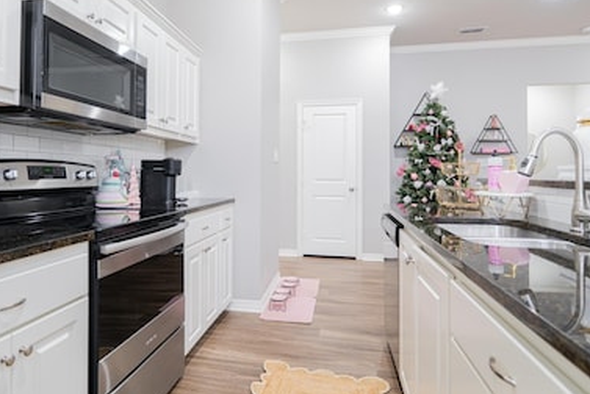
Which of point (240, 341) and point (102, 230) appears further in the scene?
point (240, 341)

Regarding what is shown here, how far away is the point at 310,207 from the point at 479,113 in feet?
9.64

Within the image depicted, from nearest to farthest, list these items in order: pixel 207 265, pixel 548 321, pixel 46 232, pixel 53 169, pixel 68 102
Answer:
pixel 548 321
pixel 46 232
pixel 68 102
pixel 53 169
pixel 207 265

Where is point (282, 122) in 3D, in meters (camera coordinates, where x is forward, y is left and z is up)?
(5.16, 0.20, 1.05)

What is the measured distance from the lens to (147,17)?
2.22 m

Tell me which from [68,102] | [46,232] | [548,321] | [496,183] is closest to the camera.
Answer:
[548,321]

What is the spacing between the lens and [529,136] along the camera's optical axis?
612cm

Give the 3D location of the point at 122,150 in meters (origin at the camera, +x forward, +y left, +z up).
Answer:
(2.49, 1.19, 0.33)

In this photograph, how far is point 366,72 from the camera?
499 cm

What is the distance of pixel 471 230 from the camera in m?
1.89

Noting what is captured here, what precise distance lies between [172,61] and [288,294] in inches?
86.5

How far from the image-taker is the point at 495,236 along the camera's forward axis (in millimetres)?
1853

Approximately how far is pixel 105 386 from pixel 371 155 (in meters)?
4.29

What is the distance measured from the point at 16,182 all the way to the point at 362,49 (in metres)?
4.45

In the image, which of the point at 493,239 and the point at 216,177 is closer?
the point at 493,239

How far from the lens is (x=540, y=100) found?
24.0ft

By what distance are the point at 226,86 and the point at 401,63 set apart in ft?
12.4

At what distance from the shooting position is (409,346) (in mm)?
1762

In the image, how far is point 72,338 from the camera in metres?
1.23

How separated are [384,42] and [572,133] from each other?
3.82 meters

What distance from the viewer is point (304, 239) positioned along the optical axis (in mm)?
5233

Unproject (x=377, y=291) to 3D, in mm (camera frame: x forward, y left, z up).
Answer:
(3797, -765, -872)

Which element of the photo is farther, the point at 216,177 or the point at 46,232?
the point at 216,177
